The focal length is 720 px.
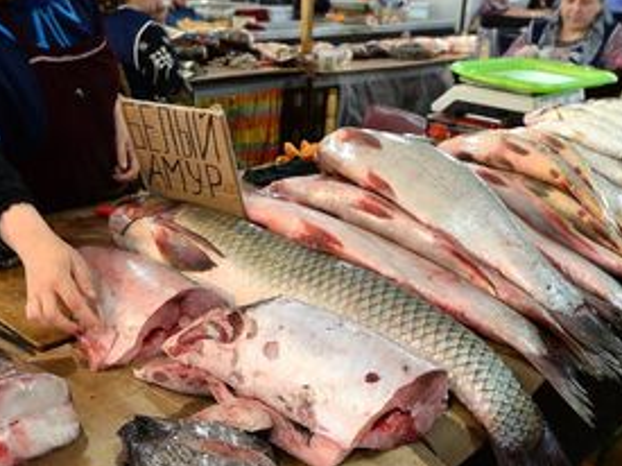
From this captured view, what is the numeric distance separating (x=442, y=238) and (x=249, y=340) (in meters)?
0.75

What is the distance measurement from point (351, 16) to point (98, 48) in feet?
30.2

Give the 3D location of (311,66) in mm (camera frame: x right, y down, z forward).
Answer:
(-7, -1457, 6262)

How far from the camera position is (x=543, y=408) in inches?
66.1

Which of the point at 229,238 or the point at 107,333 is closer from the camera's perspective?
the point at 107,333

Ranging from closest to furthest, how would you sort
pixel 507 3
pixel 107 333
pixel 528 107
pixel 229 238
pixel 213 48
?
pixel 107 333, pixel 229 238, pixel 528 107, pixel 213 48, pixel 507 3

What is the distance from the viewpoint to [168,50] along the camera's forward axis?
133 inches

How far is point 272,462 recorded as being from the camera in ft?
4.08

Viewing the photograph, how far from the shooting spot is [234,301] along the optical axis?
1.73m

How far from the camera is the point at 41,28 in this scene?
2085 millimetres

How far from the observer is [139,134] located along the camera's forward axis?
203 cm

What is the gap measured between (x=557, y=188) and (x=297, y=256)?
1028mm

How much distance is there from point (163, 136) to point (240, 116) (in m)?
4.11

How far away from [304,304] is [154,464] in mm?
467

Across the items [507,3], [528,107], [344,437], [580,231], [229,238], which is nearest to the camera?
[344,437]

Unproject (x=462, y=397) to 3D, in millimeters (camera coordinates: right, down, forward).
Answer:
(303, 329, 1474)

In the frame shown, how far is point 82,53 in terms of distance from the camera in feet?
7.31

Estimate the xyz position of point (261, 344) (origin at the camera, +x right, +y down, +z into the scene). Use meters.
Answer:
(-0.10, 0.22, 1.42)

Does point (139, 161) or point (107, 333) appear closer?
point (107, 333)

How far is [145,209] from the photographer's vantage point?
2.03m

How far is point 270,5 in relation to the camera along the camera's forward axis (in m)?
11.8

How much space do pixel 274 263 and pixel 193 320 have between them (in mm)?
243

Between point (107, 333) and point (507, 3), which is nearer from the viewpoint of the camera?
point (107, 333)
